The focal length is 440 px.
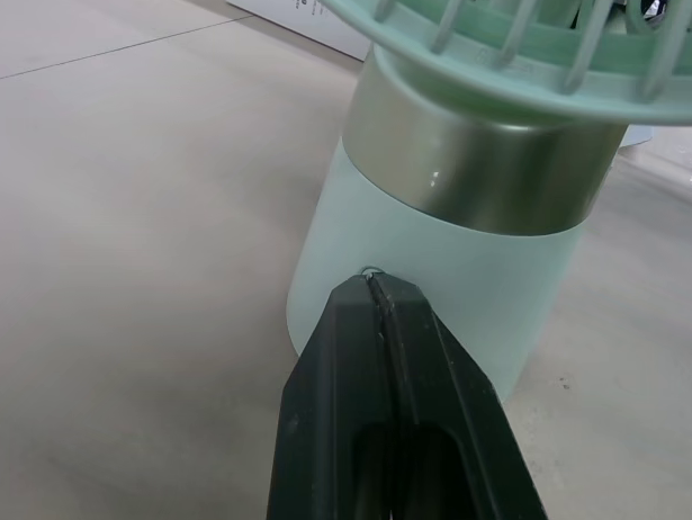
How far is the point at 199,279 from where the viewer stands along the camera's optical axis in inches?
5.65

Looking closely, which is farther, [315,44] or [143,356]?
[315,44]

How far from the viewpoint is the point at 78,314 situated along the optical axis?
0.124 meters

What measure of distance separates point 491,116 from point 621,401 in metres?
0.115

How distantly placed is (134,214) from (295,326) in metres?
0.077

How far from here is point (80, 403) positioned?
10.6cm

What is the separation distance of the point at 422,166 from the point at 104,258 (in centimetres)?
10.8

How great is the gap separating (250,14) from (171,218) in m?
0.286

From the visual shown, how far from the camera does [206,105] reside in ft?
0.783

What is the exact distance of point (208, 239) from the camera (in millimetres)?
159

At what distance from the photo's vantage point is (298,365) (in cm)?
6.9

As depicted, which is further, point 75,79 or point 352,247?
point 75,79

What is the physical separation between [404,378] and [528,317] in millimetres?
62

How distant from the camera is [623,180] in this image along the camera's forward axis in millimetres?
285

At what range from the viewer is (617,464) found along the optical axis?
124mm

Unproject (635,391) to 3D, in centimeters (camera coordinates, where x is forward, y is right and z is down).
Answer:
(14.7, 9.7, 4.4)

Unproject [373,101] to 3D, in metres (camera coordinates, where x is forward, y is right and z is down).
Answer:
(0.094, 0.006, -0.033)

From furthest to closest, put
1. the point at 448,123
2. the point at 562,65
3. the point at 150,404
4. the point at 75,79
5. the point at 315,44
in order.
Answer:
the point at 315,44 → the point at 75,79 → the point at 150,404 → the point at 448,123 → the point at 562,65

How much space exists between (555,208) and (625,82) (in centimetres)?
3.5

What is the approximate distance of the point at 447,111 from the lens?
3.19 inches

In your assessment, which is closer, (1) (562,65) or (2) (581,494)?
(1) (562,65)

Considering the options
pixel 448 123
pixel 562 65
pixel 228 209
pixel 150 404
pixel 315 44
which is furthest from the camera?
pixel 315 44

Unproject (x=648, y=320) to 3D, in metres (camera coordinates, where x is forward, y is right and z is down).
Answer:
(0.177, 0.122, 0.024)
